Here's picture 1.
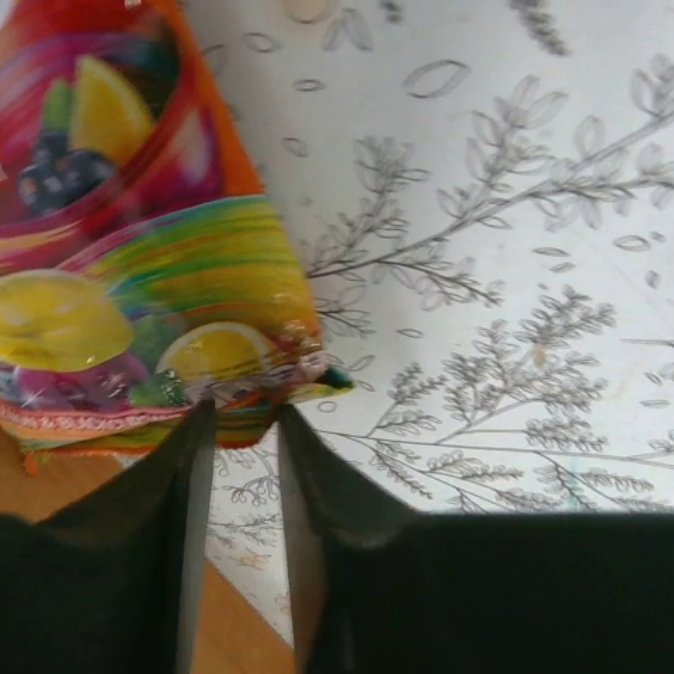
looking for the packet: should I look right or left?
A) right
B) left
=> B)
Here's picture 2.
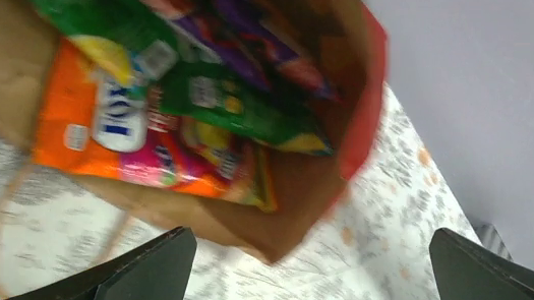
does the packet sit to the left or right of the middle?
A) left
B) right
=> A)
